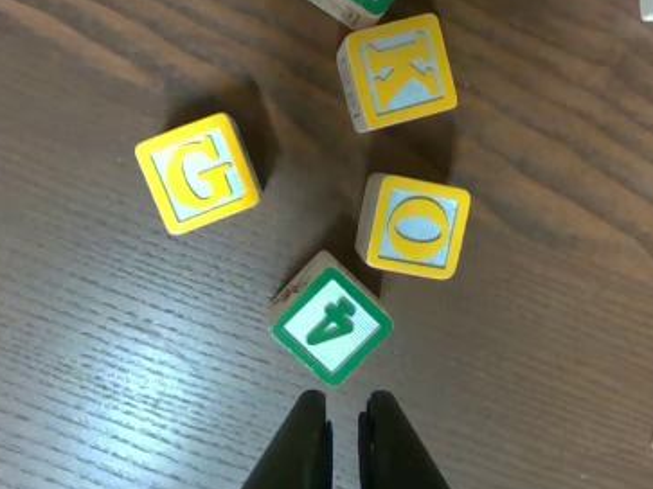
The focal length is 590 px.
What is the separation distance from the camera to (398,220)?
0.606ft

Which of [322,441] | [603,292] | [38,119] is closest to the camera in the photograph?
[322,441]

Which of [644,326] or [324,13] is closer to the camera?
[324,13]

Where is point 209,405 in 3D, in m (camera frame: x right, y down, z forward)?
(-0.043, 0.059, 0.221)

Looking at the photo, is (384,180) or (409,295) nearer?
(384,180)

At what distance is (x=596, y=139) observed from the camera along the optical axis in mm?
217

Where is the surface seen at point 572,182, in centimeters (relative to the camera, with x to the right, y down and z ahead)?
(9.4, -2.4, 21.9)

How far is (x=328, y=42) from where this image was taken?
8.02 inches

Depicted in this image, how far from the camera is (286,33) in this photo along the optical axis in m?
0.202

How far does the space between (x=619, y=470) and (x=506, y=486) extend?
48mm

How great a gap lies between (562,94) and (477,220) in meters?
0.057

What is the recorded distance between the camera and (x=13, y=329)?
21.0cm

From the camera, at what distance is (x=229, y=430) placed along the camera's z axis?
223mm

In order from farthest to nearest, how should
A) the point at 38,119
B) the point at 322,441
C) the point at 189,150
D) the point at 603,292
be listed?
the point at 603,292 > the point at 38,119 > the point at 189,150 > the point at 322,441

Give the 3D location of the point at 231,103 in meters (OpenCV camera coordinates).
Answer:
(-0.033, -0.050, 0.204)

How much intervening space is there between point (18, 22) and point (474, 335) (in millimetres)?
196

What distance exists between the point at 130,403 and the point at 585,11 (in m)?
0.221

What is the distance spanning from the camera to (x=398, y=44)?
0.176 m

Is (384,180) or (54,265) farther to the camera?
(54,265)

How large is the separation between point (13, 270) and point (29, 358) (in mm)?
32

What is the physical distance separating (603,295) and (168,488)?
182 mm

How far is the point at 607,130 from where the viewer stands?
0.217 meters

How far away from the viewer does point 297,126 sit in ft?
0.680
